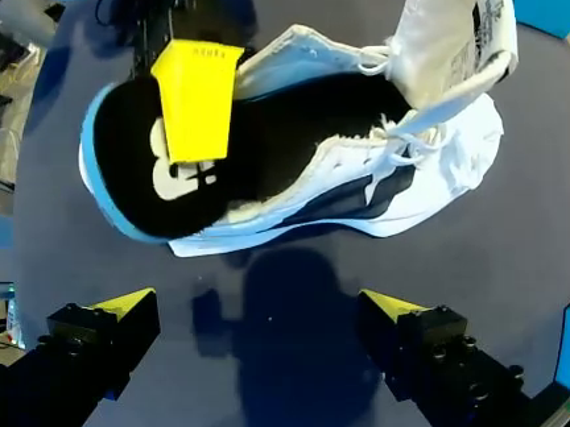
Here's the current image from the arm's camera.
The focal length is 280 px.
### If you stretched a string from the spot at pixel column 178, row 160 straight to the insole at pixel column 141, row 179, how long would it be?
Around 0.014 meters

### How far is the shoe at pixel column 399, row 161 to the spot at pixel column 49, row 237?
Around 0.314 meters

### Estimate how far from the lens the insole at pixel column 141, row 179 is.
Around 0.083 meters

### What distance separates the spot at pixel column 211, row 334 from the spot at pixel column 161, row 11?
Around 0.211 meters

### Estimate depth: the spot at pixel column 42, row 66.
Around 0.247 meters

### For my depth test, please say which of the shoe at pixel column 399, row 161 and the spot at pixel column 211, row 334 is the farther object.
The spot at pixel column 211, row 334

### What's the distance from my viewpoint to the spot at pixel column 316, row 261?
Around 0.205 meters

